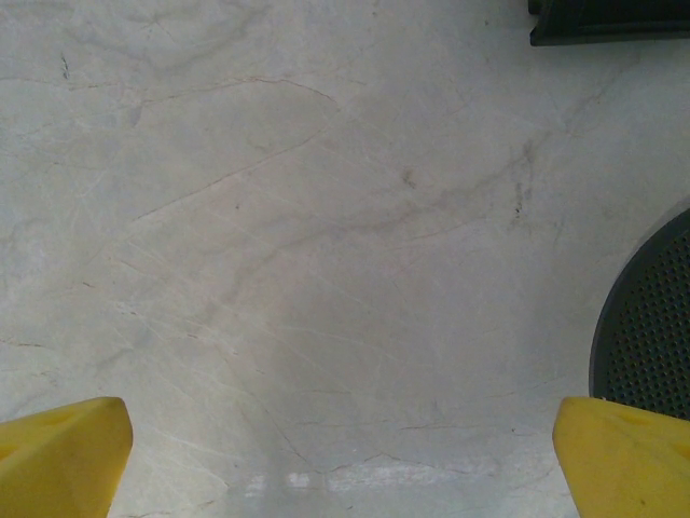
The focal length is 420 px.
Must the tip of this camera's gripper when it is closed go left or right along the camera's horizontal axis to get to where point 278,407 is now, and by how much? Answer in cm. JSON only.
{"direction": "left", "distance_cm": 3.2}

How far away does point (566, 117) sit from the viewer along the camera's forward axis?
0.212 metres

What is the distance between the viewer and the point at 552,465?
22.0 centimetres

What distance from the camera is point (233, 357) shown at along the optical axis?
0.216m

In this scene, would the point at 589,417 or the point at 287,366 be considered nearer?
the point at 589,417

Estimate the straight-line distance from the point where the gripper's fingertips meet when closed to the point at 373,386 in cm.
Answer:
12.9

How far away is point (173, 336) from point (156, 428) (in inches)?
1.95

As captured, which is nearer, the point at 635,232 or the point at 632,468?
the point at 632,468

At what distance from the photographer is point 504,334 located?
0.217m

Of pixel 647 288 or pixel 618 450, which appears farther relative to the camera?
pixel 647 288

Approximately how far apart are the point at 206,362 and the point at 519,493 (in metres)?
0.177

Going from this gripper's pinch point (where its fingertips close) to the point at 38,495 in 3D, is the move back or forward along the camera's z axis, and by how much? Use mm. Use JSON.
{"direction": "back", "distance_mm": 25}

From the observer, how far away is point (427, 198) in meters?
0.214

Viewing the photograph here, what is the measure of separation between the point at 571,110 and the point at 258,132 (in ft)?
0.521

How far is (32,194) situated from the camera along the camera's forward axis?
0.696 feet

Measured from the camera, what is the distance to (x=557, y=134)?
213mm

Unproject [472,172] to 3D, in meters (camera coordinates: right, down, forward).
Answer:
(0.068, -0.045, 0.213)

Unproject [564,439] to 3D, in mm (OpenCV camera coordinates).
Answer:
(49, 39, 91)

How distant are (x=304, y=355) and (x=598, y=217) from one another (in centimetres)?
16.6

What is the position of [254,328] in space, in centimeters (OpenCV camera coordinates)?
(-4.3, 3.5, 21.6)

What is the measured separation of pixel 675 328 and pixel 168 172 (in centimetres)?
26.9

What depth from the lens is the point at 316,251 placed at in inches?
8.44

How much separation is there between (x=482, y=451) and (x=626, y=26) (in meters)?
0.210

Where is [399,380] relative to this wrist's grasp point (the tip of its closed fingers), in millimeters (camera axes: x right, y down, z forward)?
(30, 26, 125)

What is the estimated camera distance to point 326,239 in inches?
8.43
